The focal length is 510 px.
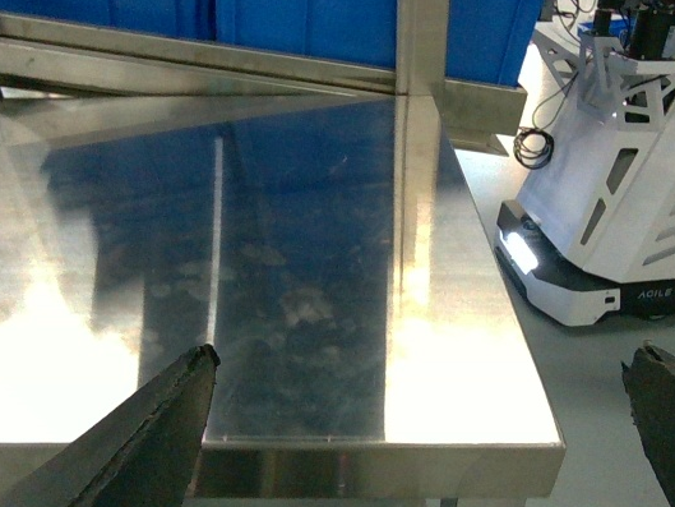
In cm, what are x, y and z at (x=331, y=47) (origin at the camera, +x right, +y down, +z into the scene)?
(-1.0, -30.4, 74.9)

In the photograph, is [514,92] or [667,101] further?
[667,101]

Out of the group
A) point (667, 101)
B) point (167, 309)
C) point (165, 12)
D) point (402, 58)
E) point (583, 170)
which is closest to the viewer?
point (167, 309)

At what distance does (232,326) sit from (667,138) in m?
1.340

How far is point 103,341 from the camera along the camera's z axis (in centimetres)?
28.4

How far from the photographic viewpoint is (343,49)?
2.458 ft

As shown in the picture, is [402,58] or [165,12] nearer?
[402,58]

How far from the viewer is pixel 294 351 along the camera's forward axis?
0.272 m

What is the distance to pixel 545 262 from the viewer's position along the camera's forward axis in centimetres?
149.4

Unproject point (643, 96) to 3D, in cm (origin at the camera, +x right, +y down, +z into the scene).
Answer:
(76.3, -39.2, 121.1)

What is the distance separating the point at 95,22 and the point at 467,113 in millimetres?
590

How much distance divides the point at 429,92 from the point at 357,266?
432 millimetres

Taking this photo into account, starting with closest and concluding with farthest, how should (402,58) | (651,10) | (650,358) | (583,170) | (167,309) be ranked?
(650,358) < (167,309) < (402,58) < (651,10) < (583,170)

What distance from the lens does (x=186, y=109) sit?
66.4cm

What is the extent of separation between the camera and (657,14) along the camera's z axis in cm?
95.4

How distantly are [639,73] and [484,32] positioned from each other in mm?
508

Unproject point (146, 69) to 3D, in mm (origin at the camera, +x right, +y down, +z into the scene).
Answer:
(-262, -253, 711)

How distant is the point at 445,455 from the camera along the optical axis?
0.224m

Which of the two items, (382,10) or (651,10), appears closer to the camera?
(382,10)

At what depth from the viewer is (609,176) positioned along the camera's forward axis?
1.323m

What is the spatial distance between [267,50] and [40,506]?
2.453 ft

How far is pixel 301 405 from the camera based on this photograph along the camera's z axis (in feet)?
0.793

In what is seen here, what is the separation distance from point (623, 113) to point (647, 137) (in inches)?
3.75
